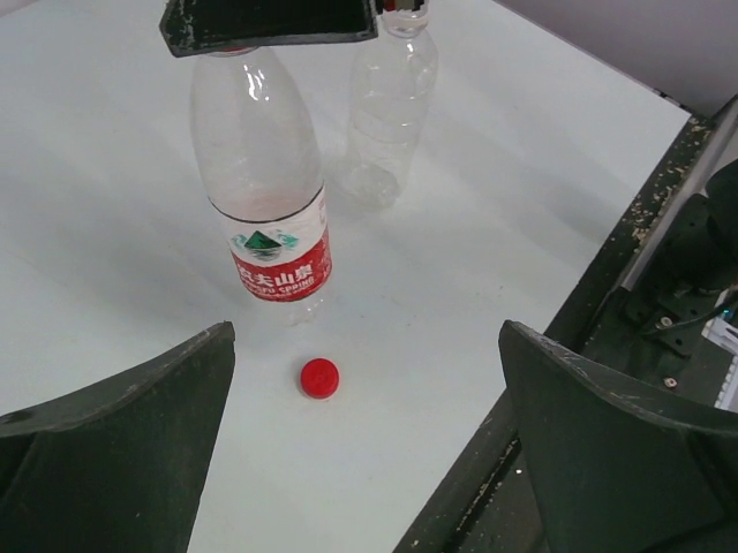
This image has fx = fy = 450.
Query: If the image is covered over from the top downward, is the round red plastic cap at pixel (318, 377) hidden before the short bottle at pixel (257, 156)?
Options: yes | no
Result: no
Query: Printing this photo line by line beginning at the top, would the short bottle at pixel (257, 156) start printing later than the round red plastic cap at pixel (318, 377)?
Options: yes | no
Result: no
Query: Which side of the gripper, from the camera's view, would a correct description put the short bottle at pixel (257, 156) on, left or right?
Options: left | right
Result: left
